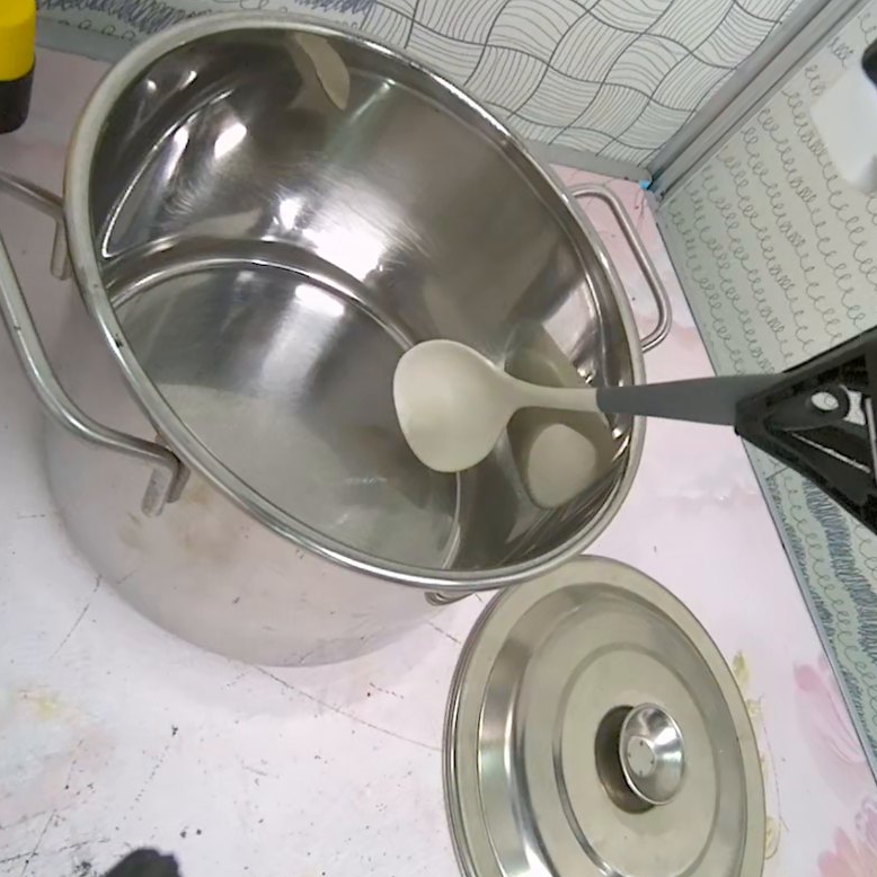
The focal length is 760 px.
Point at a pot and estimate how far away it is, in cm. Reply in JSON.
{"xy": [299, 215], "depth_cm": 46.2}
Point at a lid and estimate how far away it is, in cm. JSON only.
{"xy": [607, 807], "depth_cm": 46.6}
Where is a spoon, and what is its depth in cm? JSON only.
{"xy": [457, 399], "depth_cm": 45.8}
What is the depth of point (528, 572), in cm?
30.0
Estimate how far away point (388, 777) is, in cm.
41.2
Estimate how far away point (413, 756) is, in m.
0.424
